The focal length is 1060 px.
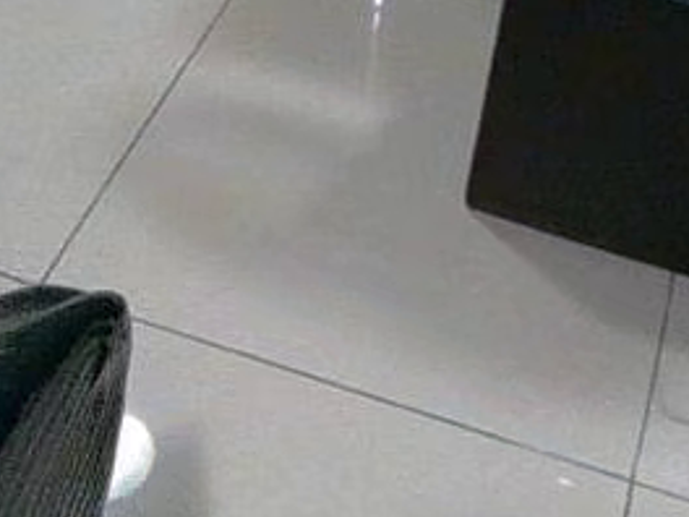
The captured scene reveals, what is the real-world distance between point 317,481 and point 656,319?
1.077 ft

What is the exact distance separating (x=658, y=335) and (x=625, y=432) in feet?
0.324

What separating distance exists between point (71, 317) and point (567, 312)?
0.859 metres

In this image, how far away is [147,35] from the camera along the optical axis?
1101mm

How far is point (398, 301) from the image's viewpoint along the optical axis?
928mm

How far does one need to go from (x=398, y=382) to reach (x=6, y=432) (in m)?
0.824

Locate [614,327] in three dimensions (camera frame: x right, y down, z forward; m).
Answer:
(0.236, 0.061, 0.912)

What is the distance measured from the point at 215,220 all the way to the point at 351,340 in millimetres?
175

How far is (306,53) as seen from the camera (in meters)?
1.088

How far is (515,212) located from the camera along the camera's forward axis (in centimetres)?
95.9

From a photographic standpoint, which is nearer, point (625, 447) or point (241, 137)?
point (625, 447)

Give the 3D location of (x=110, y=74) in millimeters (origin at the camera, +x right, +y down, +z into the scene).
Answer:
(-235, -184, 1071)

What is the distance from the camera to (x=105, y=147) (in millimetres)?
1020

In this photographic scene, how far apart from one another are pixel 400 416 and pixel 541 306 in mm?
163

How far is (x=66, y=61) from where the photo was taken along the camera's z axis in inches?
42.51

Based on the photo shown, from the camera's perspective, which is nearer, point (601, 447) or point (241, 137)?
point (601, 447)

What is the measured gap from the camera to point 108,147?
101.8cm

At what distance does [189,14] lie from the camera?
111.8 centimetres

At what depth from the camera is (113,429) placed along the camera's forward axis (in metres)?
0.106

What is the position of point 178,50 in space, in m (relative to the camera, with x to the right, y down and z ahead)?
(-0.170, -0.212, 1.089)
